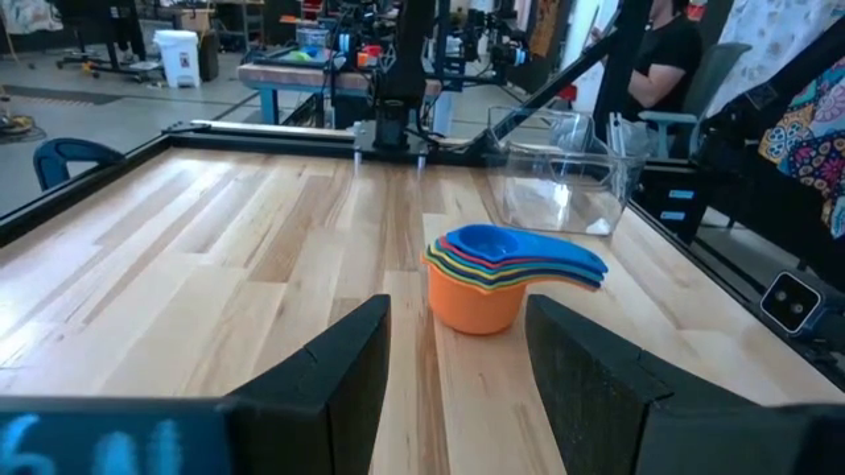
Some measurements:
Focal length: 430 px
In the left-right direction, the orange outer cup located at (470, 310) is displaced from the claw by 2.5 centimetres to the right.
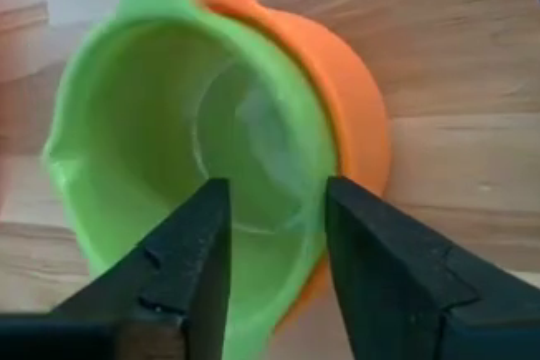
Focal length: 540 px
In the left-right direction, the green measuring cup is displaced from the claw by 2.4 centimetres to the left.
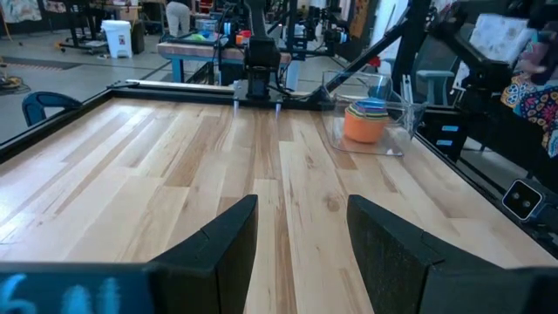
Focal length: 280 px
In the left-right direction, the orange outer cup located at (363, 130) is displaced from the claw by 14.0 centimetres to the right.
